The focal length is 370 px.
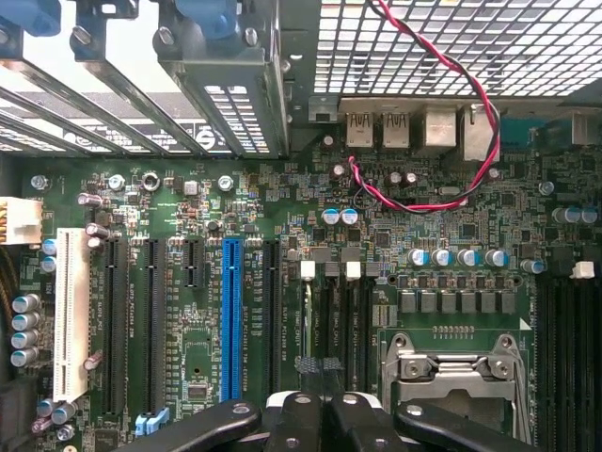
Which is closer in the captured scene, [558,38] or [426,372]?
[558,38]

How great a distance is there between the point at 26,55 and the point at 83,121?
0.177 feet

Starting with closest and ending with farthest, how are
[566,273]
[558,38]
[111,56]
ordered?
[111,56]
[558,38]
[566,273]

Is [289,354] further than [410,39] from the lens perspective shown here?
Yes

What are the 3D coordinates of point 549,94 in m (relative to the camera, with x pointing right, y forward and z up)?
(0.109, 0.161, 0.060)

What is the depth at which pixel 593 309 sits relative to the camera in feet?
0.635

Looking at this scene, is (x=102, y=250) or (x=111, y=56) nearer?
(x=111, y=56)

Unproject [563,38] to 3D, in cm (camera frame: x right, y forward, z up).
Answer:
(8.2, 11.4, 6.0)

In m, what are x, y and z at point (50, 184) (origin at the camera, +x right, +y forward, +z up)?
(-0.135, 0.198, 0.025)

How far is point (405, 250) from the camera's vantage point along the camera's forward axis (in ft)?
0.646

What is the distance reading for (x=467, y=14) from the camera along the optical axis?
102 millimetres

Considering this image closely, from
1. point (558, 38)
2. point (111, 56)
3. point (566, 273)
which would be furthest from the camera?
point (566, 273)

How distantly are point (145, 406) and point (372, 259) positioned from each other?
14.0 centimetres

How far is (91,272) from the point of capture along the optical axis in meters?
0.196

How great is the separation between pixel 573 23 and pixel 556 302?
14.4 cm

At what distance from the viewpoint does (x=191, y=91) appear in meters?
0.107

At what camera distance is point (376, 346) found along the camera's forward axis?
0.641 ft

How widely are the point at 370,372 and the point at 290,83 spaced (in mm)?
147

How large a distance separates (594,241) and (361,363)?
141 millimetres

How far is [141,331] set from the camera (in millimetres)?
196

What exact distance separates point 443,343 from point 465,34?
14.8 centimetres

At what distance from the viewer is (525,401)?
19.2 centimetres

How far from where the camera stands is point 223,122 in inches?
5.41
